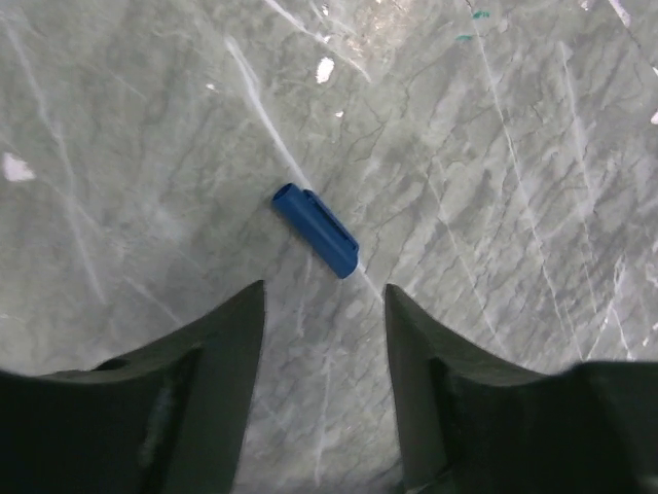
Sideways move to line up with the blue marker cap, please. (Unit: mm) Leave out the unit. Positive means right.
-7

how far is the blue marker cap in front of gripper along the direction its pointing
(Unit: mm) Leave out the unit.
23

